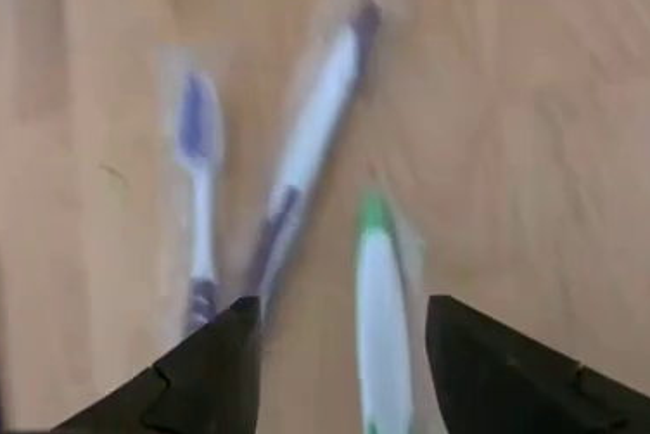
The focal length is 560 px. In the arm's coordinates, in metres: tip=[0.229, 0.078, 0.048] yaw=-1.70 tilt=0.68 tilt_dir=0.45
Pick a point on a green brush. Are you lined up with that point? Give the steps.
Green brush: at (382, 350)
Going straight down, the gripper lands at: (395, 320)
Offset right in the image ≈ -0.004 m
Offset up in the image ≈ -0.009 m
Image right, in the arm's axes = (cos(yaw), sin(yaw)) = (cos(-1.70), sin(-1.70)) = (-0.129, -0.992)
Image up, in the arm's axes = (-sin(yaw), cos(yaw)) = (0.992, -0.129)
Move = offset right × image right + offset up × image up = -0.004 × (-0.129, -0.992) + (-0.009) × (0.992, -0.129) = (-0.008, 0.005) m
Target = tip + move = (0.229, 0.078) + (-0.008, 0.005) = (0.221, 0.083) m
Length of the move = √((-0.008)² + 0.005²) = 0.009 m
Lined up (within 0.02 m)? 0.009 < 0.02, so yes
